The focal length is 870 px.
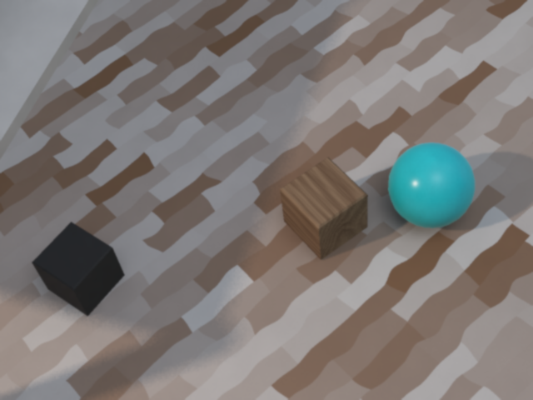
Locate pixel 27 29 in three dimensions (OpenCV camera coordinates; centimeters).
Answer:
(-16.2, -11.6, 59.0)

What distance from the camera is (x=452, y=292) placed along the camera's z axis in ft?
1.50

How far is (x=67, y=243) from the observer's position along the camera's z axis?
0.46 m

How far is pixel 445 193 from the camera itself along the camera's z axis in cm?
44.9

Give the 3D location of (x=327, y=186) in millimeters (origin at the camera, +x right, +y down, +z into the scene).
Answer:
(33, -7, 464)

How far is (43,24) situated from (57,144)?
0.329ft

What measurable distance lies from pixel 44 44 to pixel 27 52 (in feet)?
0.04

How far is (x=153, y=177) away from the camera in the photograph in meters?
0.52

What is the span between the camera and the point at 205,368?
44.6 cm

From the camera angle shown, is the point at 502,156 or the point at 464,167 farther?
the point at 502,156

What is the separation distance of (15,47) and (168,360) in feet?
0.83

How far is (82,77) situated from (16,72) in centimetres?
4.2

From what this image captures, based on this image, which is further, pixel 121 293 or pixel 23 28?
pixel 23 28

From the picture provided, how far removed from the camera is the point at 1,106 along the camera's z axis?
21.70 inches

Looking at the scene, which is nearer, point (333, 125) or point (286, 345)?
point (286, 345)

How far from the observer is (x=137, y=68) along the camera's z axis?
57.3 cm

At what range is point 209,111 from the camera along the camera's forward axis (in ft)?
1.79
